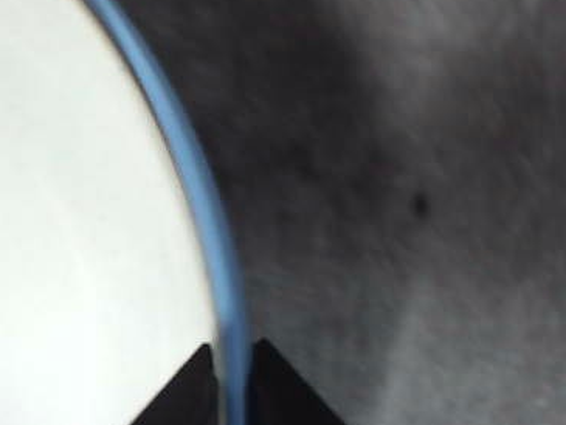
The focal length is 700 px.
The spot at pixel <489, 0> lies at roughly 12.6 cm from the camera.
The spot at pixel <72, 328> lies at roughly 15.1 cm from the camera.
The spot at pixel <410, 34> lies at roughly 13.2 cm from the camera.
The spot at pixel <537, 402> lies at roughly 13.7 cm from the camera.
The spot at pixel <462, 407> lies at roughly 14.2 cm from the camera.
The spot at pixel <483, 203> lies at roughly 13.4 cm from the camera.
